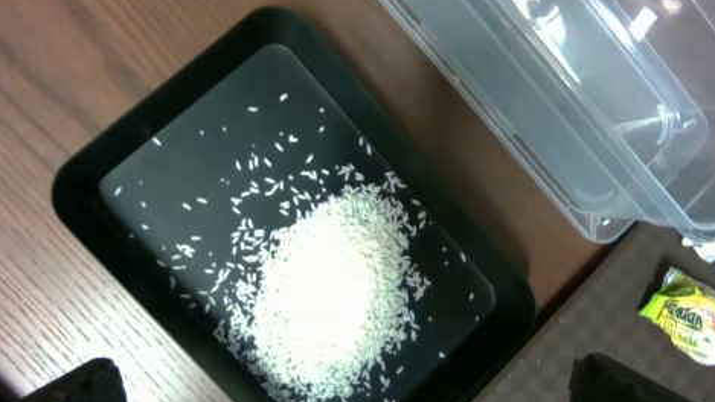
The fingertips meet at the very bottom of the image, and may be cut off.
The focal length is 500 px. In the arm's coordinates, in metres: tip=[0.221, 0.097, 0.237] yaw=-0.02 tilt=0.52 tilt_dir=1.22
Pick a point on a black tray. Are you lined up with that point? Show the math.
Black tray: at (159, 163)
Spot straight below the gripper: (277, 268)
Gap right in the picture ≈ -0.078 m
Gap up in the picture ≈ 0.069 m
Picture right, in the arm's axes = (cos(yaw), sin(yaw)) = (cos(-0.02), sin(-0.02)) = (1.000, -0.020)
Picture up, in the arm's axes = (-sin(yaw), cos(yaw)) = (0.020, 1.000)
Move = gap right × picture right + gap up × picture up = -0.078 × (1.000, -0.020) + 0.069 × (0.020, 1.000) = (-0.077, 0.071) m
New position = tip + move = (0.221, 0.097) + (-0.077, 0.071) = (0.144, 0.168) m
Distance to move = √((-0.077)² + 0.071²) = 0.105 m
Lined up (within 0.02 m)? 0.105 ≥ 0.02, so no
